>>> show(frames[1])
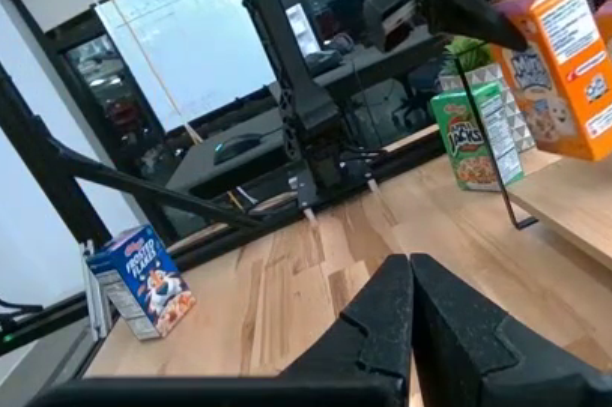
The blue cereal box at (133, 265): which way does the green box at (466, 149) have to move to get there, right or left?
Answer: Left.
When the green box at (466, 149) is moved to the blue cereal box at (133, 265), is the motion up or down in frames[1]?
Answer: Down.
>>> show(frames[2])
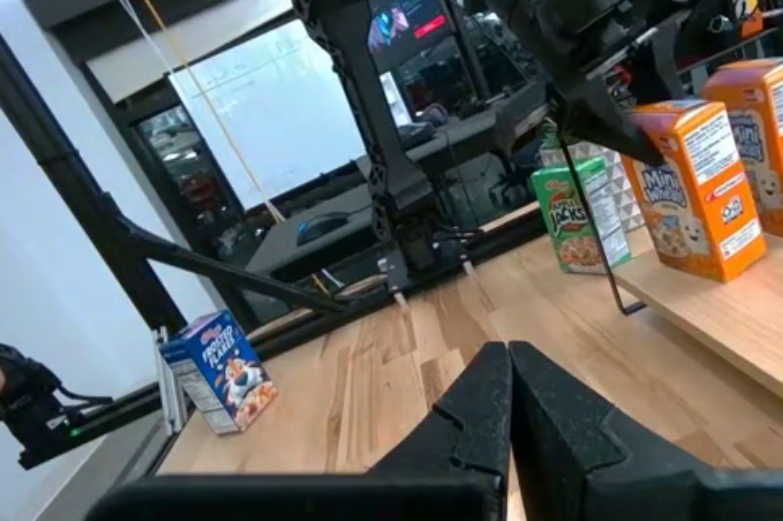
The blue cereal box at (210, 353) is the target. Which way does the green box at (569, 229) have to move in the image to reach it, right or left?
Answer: Left.
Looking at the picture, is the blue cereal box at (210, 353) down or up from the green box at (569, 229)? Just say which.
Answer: Down.
